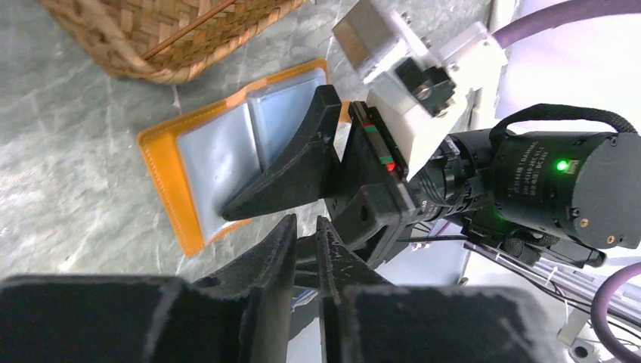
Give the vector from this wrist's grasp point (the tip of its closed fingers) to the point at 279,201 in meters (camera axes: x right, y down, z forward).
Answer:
(-0.024, -0.004, 0.093)

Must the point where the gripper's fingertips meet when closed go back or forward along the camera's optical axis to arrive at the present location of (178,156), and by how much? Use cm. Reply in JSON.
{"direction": "forward", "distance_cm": 5.4}

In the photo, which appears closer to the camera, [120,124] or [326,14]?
[120,124]

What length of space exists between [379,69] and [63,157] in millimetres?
165

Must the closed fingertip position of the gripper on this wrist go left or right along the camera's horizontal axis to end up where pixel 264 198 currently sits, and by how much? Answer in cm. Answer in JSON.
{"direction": "left", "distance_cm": 3.3}

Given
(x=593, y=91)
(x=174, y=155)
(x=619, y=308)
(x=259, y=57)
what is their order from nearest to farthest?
(x=174, y=155) < (x=259, y=57) < (x=593, y=91) < (x=619, y=308)

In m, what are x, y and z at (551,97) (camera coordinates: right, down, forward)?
(0.435, -0.161, 0.606)

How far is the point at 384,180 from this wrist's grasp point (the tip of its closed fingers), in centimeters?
4.4

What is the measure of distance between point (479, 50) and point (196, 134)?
165mm

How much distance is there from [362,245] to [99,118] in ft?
0.52

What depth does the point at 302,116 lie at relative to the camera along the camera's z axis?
26.3 cm

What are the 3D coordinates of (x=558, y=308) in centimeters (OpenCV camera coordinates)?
(55.8, 29.3, 75.5)

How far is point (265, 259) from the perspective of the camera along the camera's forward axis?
0.09 meters

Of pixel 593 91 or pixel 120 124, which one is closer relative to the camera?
pixel 120 124

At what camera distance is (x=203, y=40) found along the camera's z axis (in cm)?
17.2

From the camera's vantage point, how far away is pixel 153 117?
0.630 feet

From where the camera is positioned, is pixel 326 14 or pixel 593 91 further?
pixel 593 91

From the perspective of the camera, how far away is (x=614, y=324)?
0.65m

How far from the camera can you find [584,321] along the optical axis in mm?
720

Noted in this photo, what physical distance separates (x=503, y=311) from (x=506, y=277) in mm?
1168

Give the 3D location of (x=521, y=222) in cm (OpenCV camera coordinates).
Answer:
(11.6, 2.2, 18.6)

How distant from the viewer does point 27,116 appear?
15.3 centimetres

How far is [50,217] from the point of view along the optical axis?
173 millimetres

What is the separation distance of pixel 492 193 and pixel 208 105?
7.41 inches

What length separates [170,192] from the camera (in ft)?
0.69

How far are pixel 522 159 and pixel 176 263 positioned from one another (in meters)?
0.24

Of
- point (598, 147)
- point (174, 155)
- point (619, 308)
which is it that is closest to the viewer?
point (598, 147)
